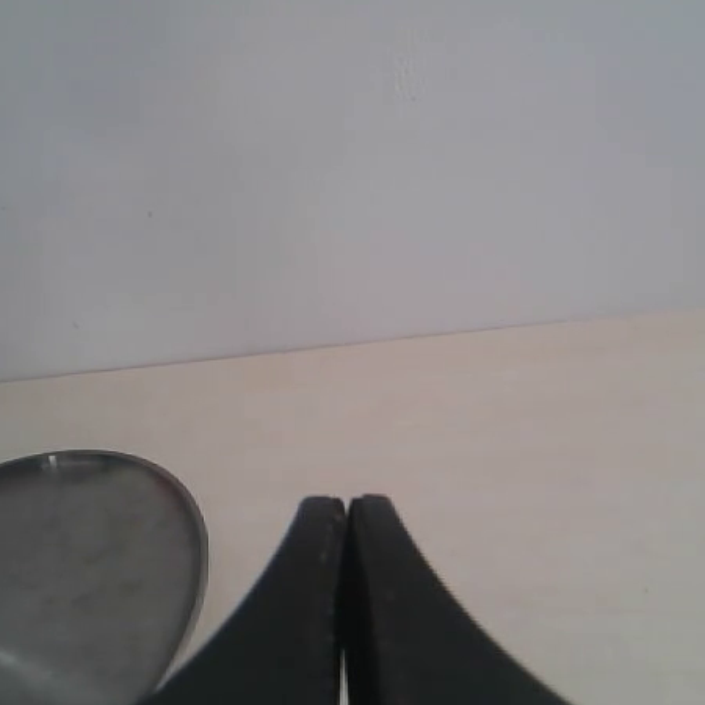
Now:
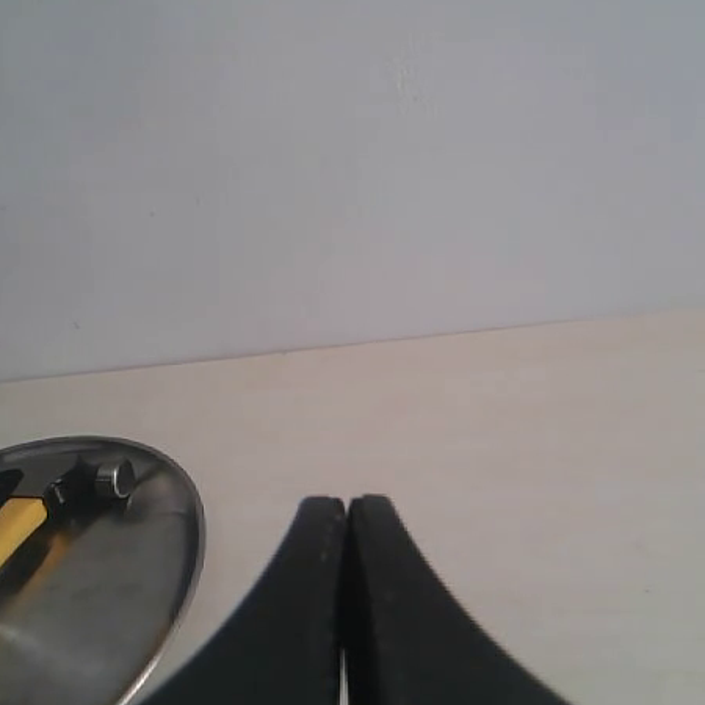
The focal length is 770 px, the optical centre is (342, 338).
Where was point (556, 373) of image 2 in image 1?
[550, 368]
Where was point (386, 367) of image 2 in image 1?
[379, 368]
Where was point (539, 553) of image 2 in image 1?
[540, 549]
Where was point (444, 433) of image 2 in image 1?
[440, 431]
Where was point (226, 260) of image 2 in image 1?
[216, 266]
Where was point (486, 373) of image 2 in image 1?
[480, 371]
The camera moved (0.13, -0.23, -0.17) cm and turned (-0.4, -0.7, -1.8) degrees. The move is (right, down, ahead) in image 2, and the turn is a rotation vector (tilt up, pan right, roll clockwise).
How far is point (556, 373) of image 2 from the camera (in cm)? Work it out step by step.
Match in image 1: (550, 368)
Lens distortion: small
With the camera's turn undone = (550, 368) rotated by (0.4, 0.7, 1.8) degrees = (559, 369)
Shift in y = 369 - 373 = -4 px, too small to triangulate
Depth ≈ 50.3 cm
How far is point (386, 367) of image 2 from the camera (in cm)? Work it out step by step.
Match in image 1: (379, 368)
Lens distortion: small
With the camera's turn undone = (379, 368) rotated by (0.4, 0.7, 1.8) degrees = (388, 364)
Shift in y = 364 - 367 = -3 px, too small to triangulate
Depth ≈ 55.3 cm
